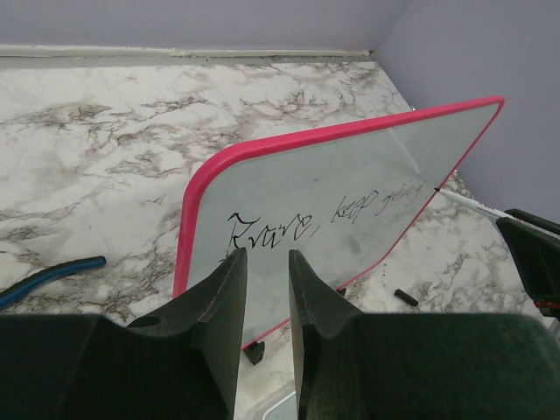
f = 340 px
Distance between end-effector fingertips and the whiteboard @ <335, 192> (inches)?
4.0 inches
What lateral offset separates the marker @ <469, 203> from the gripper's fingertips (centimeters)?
19.7 centimeters right
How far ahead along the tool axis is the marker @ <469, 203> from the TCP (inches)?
5.9 inches
